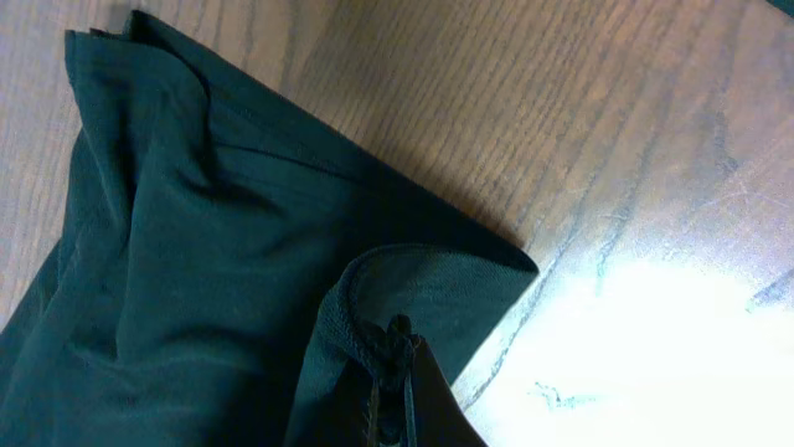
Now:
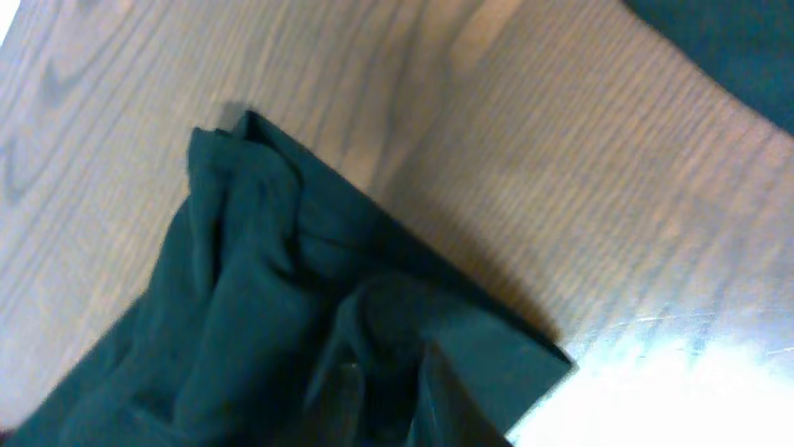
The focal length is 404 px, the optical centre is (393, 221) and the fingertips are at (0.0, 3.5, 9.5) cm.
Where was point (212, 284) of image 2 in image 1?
[129, 211]
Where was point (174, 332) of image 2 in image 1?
[98, 266]
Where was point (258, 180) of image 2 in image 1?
[159, 89]
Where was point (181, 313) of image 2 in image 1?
[101, 245]
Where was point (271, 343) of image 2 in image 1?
[201, 264]
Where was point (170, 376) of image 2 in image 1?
[105, 312]
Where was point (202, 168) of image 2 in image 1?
[86, 77]
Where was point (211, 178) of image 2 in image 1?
[99, 88]
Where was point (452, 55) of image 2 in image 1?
out of view
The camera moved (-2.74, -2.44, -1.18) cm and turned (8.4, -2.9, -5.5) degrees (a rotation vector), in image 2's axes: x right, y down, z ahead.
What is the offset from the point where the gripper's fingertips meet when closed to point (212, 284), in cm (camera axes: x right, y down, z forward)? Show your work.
Match in image 1: (129, 211)
Lens distortion: small
Without the rotation = (129, 211) rotated by (-8.4, 2.9, 5.5) degrees = (156, 246)
Parallax in x = 156 - 212 = -56 px
Pixels from centre = 156 - 393 = -237 px
Depth = (focal length · move right - pixels from centre · move ahead) / parallax = (404 · (-2.74) - (-237) · (-1.18)) / (-56) = (-1106.96 - 279.66) / (-56) = -1386.62 / (-56) = 24.8 cm
Right of the camera = (x - centre x) · depth / focal length = (212 - 393) · 24.8 / 404 = -11.1 cm
Down from the camera = (y - centre y) · depth / focal length = (284 - 221) · 24.8 / 404 = 3.9 cm
From the fingertips = (right, down, depth) - fingertips = (-11.1, 3.9, 24.8) - (0.0, 3.5, 9.5) = (-11.1, 0.4, 15.3) cm
Between the fingers? no
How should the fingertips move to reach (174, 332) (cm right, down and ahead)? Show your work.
Match in image 1: (98, 266)
Lens distortion: small
Without the rotation = (98, 266) rotated by (-8.4, 2.9, 5.5) degrees = (117, 297)
Parallax in x = 117 - 174 = -57 px
Pixels from centre = 117 - 393 = -276 px
Depth = (focal length · move right - pixels from centre · move ahead) / parallax = (404 · (-2.74) - (-276) · (-1.18)) / (-57) = (-1106.96 - 325.68) / (-57) = -1432.64 / (-57) = 25.1 cm
Right of the camera = (x - centre x) · depth / focal length = (174 - 393) · 25.1 / 404 = -13.6 cm
Down from the camera = (y - centre y) · depth / focal length = (332 - 221) · 25.1 / 404 = 6.9 cm
From the fingertips = (right, down, depth) - fingertips = (-13.6, 6.9, 25.1) - (0.0, 3.5, 9.5) = (-13.6, 3.4, 15.6) cm
Between the fingers? no
